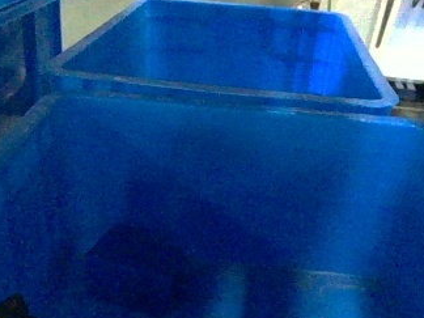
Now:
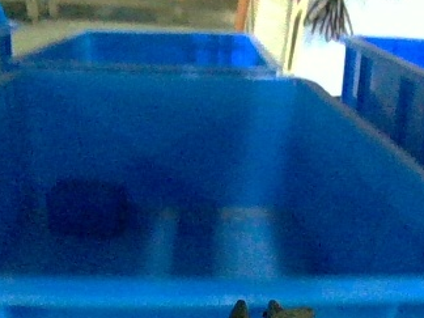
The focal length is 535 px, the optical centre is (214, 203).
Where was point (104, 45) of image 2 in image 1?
[165, 15]
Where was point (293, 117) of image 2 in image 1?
[410, 175]
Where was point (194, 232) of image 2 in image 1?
[265, 311]
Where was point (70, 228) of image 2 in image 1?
[112, 297]
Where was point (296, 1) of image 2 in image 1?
out of view
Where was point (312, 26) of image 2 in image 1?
out of view
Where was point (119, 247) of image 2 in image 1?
out of view
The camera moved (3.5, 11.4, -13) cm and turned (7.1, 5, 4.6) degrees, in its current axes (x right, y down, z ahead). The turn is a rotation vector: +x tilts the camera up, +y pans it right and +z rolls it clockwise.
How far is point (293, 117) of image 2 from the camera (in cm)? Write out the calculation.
In image 1: (410, 175)
Lens distortion: small
Without the rotation = (410, 175) rotated by (-7.1, -5, -4.6) degrees = (358, 228)
Disparity in y = 228 - 117 = 111 px
Pixels from centre = 228 - 203 = 25 px
Depth = (focal length * move down - pixels from centre * move ahead) / disparity = (535 * 11.4 - 25 * (-13)) / 111 = (6099 - (-325)) / 111 = 6424 / 111 = 57.9 cm
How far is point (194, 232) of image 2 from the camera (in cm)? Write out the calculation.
In image 1: (265, 311)
Lens distortion: small
Without the rotation = (265, 311) rotated by (-7.1, -5, -4.6) degrees = (230, 379)
Disparity in y = 379 - 232 = 147 px
Pixels from centre = 379 - 203 = 176 px
Depth = (focal length * move down - pixels from centre * move ahead) / disparity = (535 * 11.4 - 176 * (-13)) / 147 = (6099 - (-2288)) / 147 = 8387 / 147 = 57.1 cm
